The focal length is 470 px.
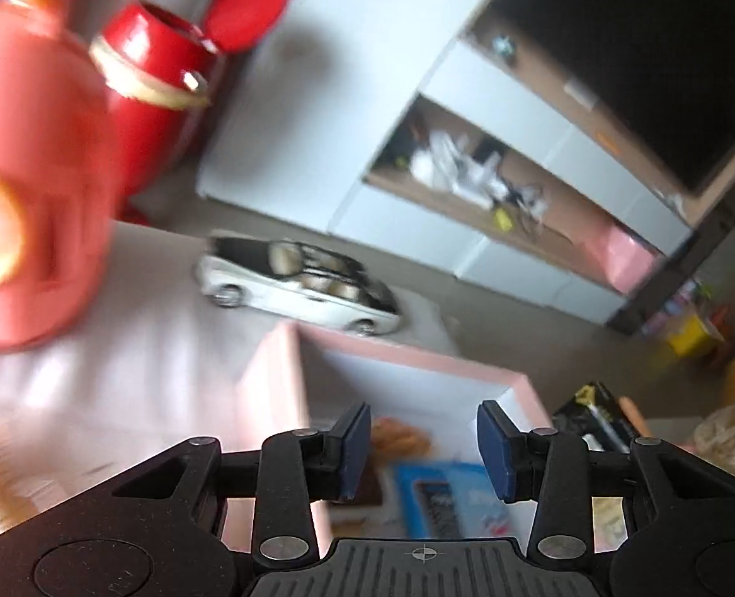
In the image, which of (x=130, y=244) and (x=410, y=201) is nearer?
(x=130, y=244)

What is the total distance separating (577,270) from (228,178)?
1575mm

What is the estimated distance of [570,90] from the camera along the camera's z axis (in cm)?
151.0

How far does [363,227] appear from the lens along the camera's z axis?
5.221 feet

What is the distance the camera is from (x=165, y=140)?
0.799 metres

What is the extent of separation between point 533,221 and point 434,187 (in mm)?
639

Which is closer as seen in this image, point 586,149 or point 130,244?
point 130,244

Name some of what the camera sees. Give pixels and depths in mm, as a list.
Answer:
- blue snack packet (453, 502): 278 mm
- golden pastry snack (399, 436): 293 mm
- pink box (289, 380): 228 mm
- white toy car (301, 285): 334 mm

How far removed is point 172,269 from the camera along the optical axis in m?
0.315

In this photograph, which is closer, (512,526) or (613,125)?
(512,526)

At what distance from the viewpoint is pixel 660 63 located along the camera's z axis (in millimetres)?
1408

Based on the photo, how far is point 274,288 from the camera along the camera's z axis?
12.77 inches

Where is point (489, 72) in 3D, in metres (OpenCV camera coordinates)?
(0.354, -0.685, 1.272)

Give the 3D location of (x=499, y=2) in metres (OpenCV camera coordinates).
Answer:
(0.378, -0.906, 1.190)

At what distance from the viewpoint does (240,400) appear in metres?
0.272

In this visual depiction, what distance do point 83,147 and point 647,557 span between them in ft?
0.735

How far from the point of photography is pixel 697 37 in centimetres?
131.9

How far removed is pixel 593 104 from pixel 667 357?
2.052 m
